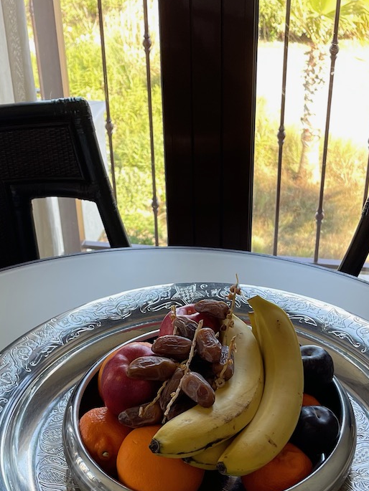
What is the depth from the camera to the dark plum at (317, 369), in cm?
80.1
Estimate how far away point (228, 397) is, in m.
0.698
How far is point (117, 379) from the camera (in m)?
0.740
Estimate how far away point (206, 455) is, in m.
0.701
